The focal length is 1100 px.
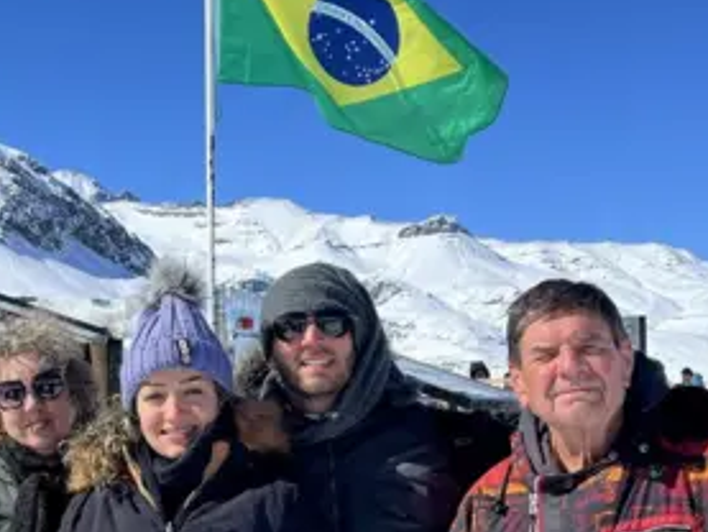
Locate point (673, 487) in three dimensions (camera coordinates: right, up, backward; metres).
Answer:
(0.54, -0.38, -1.98)

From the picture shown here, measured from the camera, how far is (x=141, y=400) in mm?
2151

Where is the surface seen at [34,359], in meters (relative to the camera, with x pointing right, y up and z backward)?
(-0.75, -0.22, -2.50)

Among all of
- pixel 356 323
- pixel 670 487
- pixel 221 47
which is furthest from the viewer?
pixel 221 47

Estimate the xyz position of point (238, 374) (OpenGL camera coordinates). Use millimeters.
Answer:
(-264, -250, -2504)

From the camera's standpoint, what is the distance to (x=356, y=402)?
7.44 ft

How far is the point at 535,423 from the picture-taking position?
83.1 inches

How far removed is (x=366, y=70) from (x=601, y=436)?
15.3ft

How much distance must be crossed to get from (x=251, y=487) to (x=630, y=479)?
26.4 inches

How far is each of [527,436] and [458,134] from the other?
4697mm

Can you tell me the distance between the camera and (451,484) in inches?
91.3

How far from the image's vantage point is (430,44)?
6610mm

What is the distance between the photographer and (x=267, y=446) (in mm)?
2114

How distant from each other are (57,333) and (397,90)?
4.20 m

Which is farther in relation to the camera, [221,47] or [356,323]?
[221,47]

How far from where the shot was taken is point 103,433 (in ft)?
6.97

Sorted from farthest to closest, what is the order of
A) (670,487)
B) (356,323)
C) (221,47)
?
(221,47), (356,323), (670,487)

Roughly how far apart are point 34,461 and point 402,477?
0.84m

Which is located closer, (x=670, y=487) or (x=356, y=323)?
(x=670, y=487)

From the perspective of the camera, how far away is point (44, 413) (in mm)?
2468

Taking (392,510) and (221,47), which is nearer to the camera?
(392,510)

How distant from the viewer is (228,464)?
6.72 ft

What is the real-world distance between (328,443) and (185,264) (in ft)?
2.89
